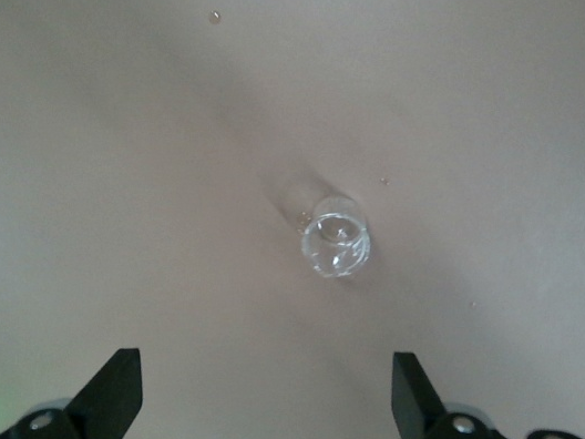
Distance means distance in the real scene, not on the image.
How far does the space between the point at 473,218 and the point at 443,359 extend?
0.431ft

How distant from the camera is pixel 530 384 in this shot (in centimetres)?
37.5

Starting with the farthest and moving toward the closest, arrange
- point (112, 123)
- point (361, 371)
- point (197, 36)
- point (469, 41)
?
point (361, 371) → point (112, 123) → point (197, 36) → point (469, 41)

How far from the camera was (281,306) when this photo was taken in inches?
15.55

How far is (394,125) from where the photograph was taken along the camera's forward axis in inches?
13.20

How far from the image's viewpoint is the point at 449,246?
35.4 cm

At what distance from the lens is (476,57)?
0.312 m

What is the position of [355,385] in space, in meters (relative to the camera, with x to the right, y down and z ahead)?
(0.059, 0.155, 0.404)

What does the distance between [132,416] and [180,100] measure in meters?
0.274

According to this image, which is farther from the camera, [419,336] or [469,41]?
[419,336]

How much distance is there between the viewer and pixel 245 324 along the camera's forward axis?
1.332ft

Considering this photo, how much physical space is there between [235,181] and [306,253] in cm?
8.7

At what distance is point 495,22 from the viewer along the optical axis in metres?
0.303

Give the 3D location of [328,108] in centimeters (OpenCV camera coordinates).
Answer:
(2.9, -8.9, 34.0)

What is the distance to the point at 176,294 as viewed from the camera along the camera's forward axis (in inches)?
16.14

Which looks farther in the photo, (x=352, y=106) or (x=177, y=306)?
(x=177, y=306)

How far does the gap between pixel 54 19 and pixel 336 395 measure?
418 millimetres

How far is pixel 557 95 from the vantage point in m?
0.309

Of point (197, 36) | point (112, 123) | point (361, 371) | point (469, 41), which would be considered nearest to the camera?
point (469, 41)

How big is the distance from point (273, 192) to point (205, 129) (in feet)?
0.257

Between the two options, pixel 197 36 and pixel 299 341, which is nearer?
pixel 197 36

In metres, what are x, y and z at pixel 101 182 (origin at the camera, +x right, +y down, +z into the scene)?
(-0.174, -0.034, 0.392)

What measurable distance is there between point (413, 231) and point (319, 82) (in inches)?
5.65
